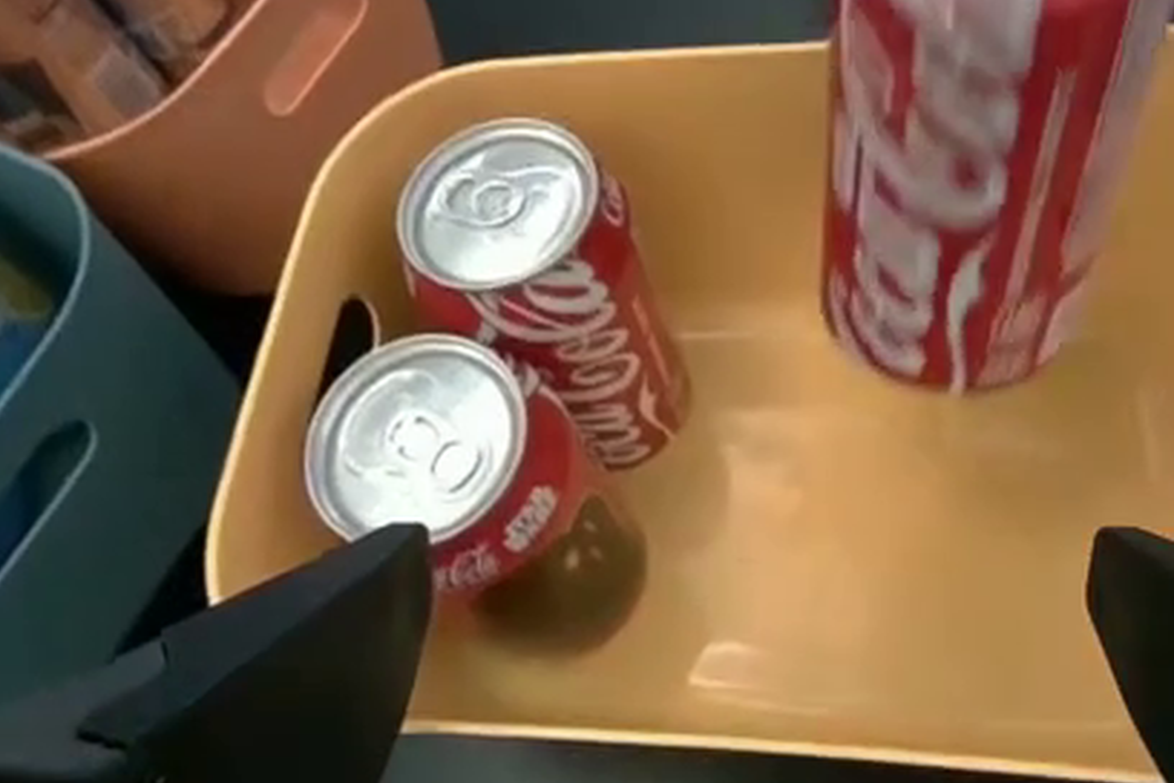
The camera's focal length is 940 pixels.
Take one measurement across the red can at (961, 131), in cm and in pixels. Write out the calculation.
Physical size ≈ 5.5 cm
Endpoints: (832, 125), (1125, 139)
Size in pixels = sqrt((1125 - 832)^2 + (139 - 125)^2) = 293 px
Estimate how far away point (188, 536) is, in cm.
35.1
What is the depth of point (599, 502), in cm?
25.5
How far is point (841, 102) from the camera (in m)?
0.185
